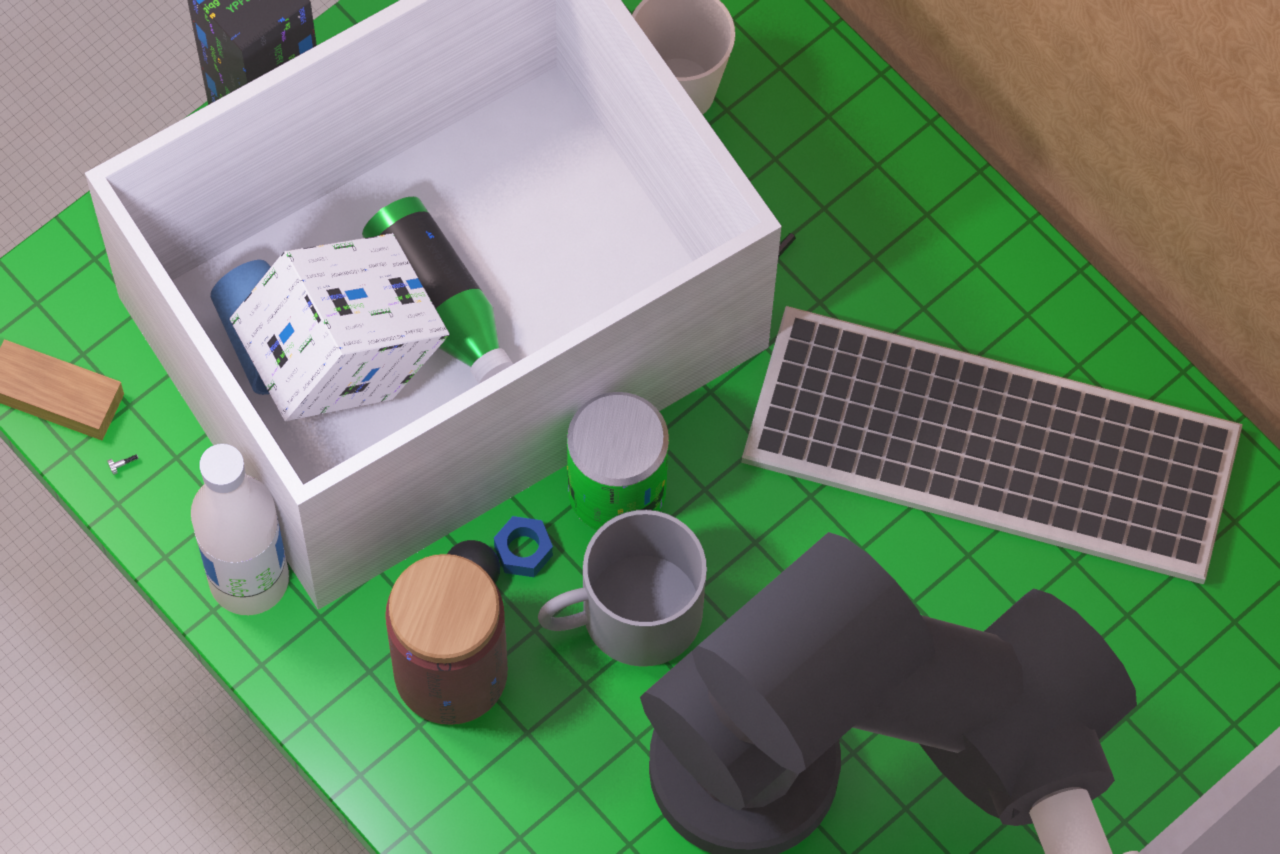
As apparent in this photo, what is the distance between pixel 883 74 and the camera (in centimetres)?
307.8

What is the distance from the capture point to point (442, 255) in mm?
2956

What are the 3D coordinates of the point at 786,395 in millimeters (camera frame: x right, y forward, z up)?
(111, 2955, 24)

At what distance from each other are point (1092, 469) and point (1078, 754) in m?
0.42

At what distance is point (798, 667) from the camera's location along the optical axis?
2452 millimetres

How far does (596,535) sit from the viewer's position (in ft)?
9.29

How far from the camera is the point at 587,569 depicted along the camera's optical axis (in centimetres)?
283.3

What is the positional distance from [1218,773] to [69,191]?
4.821ft

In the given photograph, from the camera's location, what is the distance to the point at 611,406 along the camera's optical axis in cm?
285.0

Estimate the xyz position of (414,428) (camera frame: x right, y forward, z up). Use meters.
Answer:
(-0.157, 2.723, -0.001)

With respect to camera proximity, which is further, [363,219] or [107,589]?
[107,589]

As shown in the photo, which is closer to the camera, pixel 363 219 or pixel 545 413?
pixel 545 413

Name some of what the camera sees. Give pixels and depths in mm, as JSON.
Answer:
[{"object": "nut", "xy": [520, 530], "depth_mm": 2916}, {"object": "bottle", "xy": [238, 535], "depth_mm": 2762}]

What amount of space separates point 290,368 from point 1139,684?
0.67m

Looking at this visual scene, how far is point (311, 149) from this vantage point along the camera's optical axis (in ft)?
9.67

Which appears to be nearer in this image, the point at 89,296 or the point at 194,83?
the point at 89,296

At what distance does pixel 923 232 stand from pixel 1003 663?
1.845ft

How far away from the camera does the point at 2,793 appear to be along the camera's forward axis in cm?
360.9
